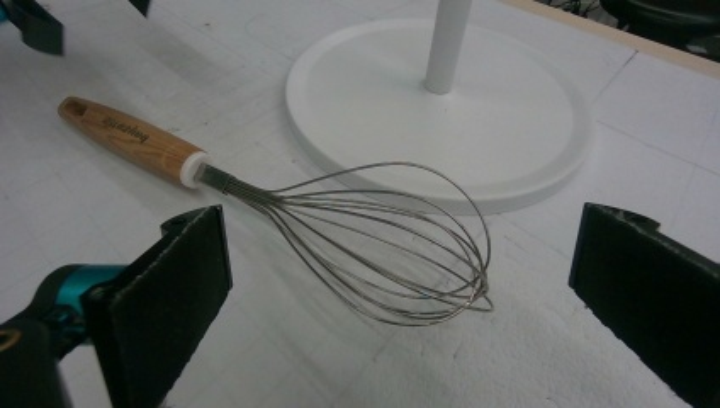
[request] Roughly how far is the handle at <131, 135> from the point at <520, 288> in the actual scene? [centimetres] A rough figure will do. Say it as you would aloud.
[reply] twenty-one centimetres
[request] Is the point at <199, 383> located more distant from the camera compared to the point at <430, 218>? Reply YES or NO.
[reply] NO
[request] Give the depth of the handle at <131, 135> relative to the camera. [centimetres] A rough figure will do. Say it as you would aloud.
[reply] twenty centimetres
